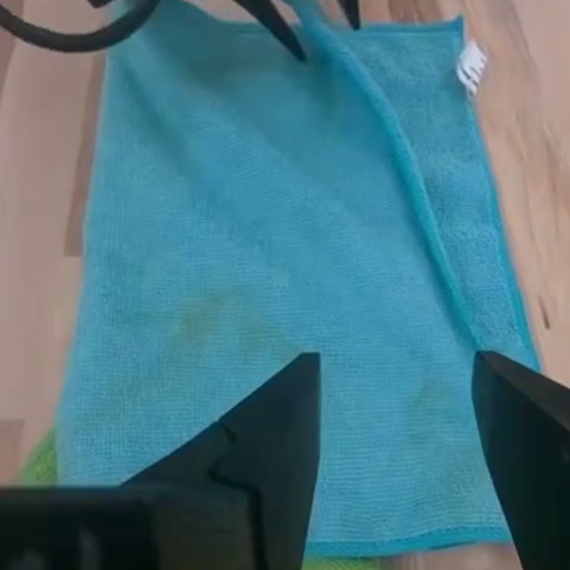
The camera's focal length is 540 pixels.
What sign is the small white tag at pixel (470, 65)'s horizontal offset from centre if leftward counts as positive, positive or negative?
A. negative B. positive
A.
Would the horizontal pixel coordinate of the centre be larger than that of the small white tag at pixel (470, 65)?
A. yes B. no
B.
